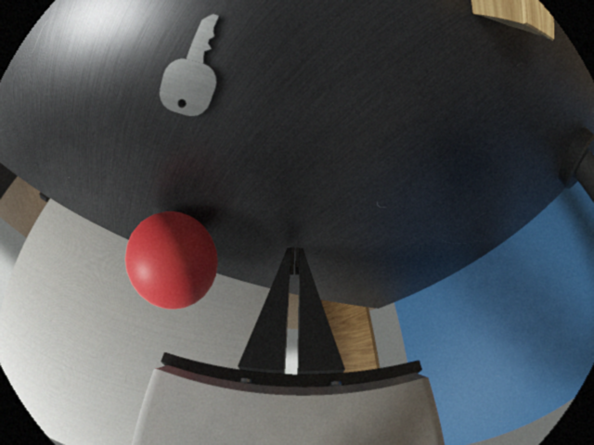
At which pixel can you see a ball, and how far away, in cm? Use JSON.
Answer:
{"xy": [171, 260], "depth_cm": 8.0}

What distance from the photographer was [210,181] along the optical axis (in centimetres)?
9.8

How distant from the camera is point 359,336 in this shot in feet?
3.283

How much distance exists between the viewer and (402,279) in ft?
0.766

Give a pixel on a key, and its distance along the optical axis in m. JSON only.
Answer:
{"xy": [191, 75], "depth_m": 0.054}

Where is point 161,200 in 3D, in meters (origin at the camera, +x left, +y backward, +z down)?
(0.082, -0.104, -0.013)

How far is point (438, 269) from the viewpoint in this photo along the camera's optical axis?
22.8 centimetres

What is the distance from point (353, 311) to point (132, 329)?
1.107 meters

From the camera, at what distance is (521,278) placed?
0.214 metres

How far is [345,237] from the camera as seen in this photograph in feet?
0.480

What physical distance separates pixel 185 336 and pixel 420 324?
55.0 cm

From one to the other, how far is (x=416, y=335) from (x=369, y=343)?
719mm

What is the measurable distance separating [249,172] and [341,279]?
156 mm

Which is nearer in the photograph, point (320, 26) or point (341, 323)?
point (320, 26)

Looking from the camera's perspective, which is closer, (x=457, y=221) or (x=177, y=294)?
(x=177, y=294)

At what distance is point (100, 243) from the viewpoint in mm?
339

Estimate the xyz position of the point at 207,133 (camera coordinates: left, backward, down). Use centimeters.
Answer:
(3.9, -7.7, -3.9)

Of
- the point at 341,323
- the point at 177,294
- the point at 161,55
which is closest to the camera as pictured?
the point at 161,55

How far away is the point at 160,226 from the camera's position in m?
0.083
